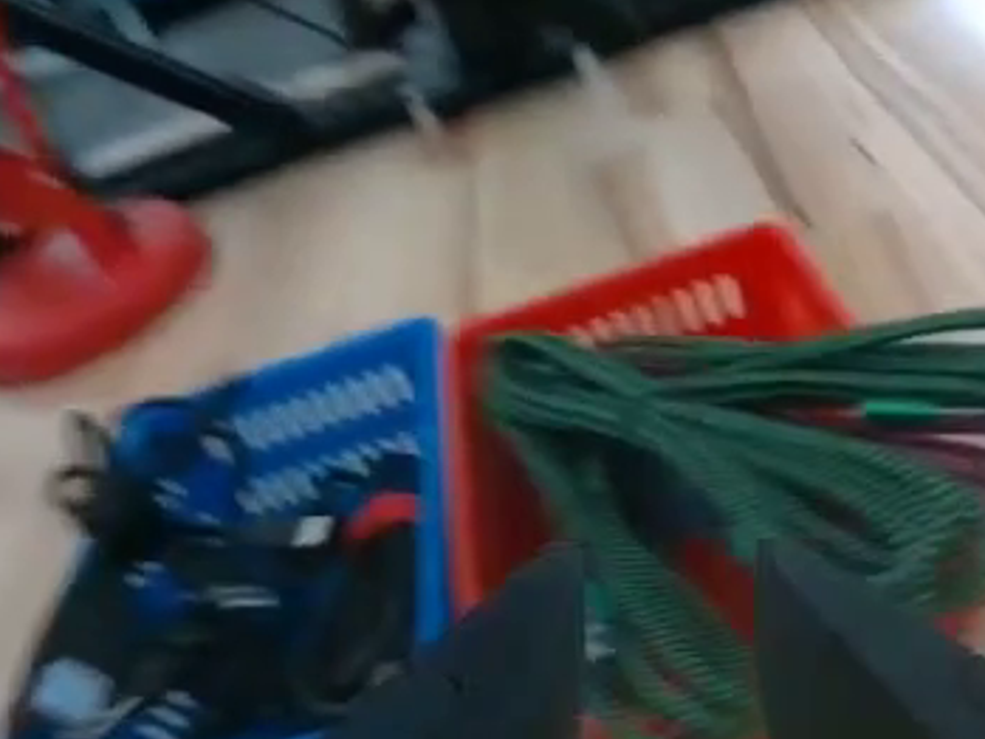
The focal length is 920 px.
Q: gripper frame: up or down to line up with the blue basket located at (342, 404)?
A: The gripper should go down.
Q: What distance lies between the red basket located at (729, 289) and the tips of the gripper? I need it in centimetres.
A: 19.6 cm, roughly.
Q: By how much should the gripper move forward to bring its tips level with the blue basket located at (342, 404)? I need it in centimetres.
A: About 19.8 cm along the axis.
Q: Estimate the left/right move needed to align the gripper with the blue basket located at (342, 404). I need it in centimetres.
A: It's 9.4 cm to the left.
